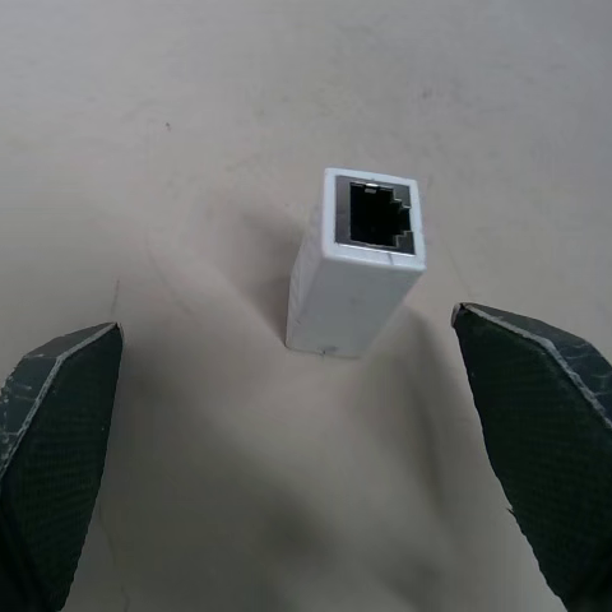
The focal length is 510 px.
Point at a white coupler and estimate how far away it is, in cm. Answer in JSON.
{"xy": [358, 262], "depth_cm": 8.1}
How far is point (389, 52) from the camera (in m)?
0.156
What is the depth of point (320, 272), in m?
0.084
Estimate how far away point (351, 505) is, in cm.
9.1
